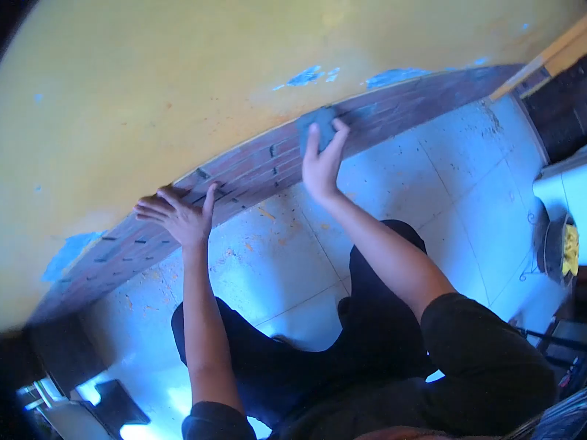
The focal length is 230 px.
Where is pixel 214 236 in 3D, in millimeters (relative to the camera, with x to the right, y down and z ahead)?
(-284, 58, 777)

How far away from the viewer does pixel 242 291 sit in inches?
30.18

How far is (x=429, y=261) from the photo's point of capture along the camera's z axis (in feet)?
1.110

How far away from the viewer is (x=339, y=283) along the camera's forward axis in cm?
76.9

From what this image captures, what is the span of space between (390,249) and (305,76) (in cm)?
30.7

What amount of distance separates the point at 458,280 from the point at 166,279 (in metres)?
1.183

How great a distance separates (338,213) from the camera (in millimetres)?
404

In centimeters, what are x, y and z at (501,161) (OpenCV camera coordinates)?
(113.0, -31.3, 81.0)

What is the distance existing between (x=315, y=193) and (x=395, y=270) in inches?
7.86

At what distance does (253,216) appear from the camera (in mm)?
787

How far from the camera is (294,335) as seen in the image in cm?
71.4

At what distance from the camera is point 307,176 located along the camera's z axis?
39.5 centimetres

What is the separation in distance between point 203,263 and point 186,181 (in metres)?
0.172

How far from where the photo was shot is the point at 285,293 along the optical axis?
0.769m

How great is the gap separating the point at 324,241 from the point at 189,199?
0.494 metres

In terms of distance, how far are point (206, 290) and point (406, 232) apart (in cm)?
44.2

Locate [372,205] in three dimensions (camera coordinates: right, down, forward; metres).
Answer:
(0.288, -0.053, 0.794)

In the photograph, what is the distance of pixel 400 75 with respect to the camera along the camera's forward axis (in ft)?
1.080
